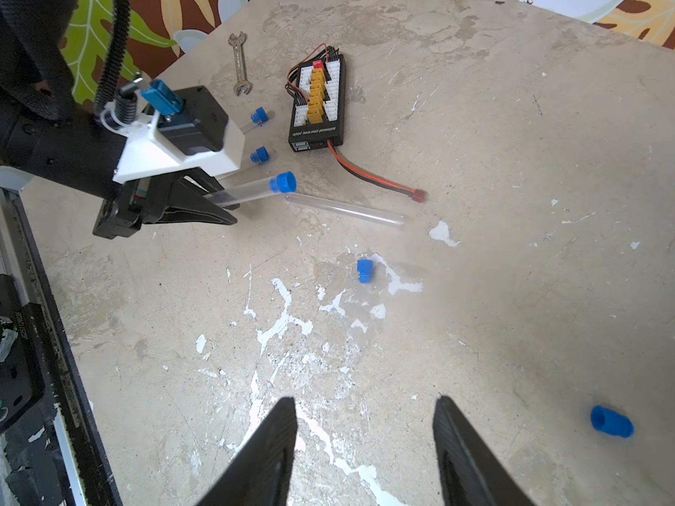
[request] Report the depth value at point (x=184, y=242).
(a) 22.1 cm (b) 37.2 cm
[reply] (b)
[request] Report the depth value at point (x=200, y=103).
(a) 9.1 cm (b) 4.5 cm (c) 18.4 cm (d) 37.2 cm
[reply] (c)
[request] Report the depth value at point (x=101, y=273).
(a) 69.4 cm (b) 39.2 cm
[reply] (b)
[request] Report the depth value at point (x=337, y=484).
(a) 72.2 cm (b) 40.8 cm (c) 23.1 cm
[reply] (c)
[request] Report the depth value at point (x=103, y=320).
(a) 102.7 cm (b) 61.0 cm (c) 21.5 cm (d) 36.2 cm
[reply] (d)
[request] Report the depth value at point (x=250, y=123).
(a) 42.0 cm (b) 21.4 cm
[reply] (a)
